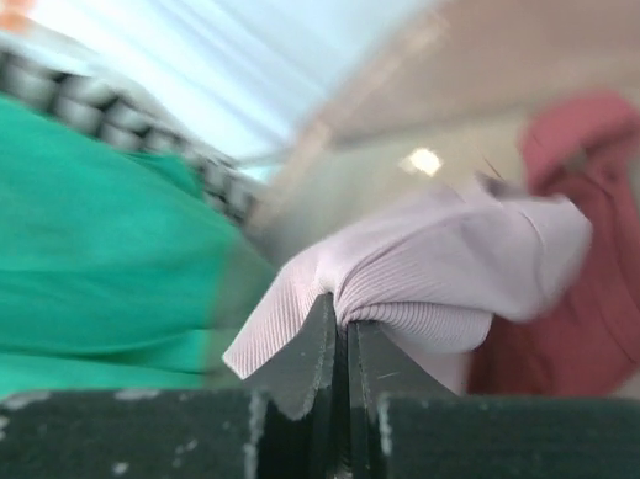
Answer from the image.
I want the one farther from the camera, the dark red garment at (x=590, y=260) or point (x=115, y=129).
point (x=115, y=129)
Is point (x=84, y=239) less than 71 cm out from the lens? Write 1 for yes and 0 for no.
1
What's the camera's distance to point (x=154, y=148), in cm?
45.5
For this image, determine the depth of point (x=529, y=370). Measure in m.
0.267
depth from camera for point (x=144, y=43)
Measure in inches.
24.3
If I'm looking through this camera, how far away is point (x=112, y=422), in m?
0.034
